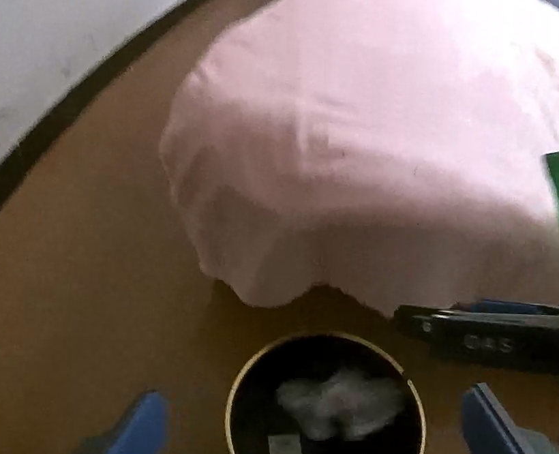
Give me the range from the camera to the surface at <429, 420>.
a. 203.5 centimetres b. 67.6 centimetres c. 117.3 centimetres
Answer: b
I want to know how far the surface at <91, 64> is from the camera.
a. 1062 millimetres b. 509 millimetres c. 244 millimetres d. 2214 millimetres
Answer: a
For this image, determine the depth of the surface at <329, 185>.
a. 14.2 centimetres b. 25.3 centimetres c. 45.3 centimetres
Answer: c
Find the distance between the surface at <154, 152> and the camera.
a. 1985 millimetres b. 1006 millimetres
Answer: b
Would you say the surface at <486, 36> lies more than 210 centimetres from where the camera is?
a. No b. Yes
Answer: a
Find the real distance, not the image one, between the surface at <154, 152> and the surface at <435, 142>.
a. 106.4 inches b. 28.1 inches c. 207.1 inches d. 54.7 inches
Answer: b
